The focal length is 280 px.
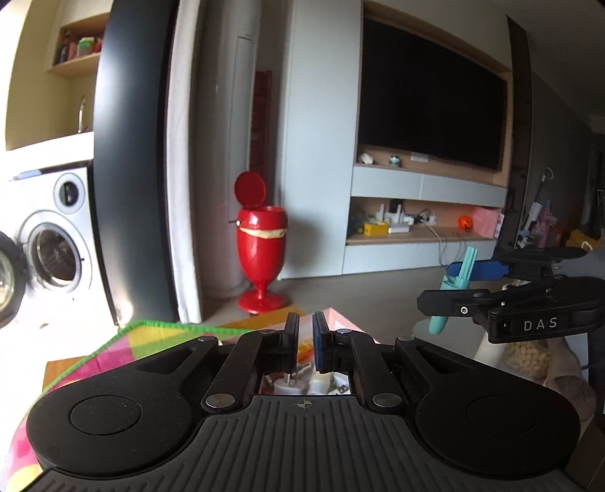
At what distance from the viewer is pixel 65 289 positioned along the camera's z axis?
103.7 centimetres

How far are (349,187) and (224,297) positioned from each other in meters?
1.021

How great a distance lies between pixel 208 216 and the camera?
140.1 cm

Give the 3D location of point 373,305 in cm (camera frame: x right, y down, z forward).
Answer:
(42.2, 33.7, 164.1)

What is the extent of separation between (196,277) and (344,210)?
1018mm

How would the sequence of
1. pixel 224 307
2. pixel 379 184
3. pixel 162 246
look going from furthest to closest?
pixel 379 184, pixel 224 307, pixel 162 246

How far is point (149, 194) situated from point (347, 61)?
137.1 centimetres

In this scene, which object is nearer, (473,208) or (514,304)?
(514,304)

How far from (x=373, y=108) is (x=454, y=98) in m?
0.801

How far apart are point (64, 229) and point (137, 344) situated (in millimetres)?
1011

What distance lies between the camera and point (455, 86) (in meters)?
1.767

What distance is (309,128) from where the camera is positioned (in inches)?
61.98

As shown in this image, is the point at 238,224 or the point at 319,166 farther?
the point at 319,166

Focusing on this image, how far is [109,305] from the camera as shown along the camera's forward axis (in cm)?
114.1

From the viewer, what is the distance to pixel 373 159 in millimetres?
1850

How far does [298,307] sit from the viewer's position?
1.583 meters

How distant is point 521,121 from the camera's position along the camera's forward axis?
2033 millimetres

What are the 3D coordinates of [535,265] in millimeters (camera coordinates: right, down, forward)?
(189, 13, 172)

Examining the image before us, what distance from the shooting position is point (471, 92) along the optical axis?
182.0 cm

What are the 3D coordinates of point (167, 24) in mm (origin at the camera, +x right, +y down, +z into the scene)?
(-574, -951, 801)

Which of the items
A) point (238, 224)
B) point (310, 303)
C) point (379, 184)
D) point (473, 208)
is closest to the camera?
point (238, 224)

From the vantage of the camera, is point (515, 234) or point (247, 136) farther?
point (515, 234)

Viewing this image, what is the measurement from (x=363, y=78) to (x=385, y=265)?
134.1 cm
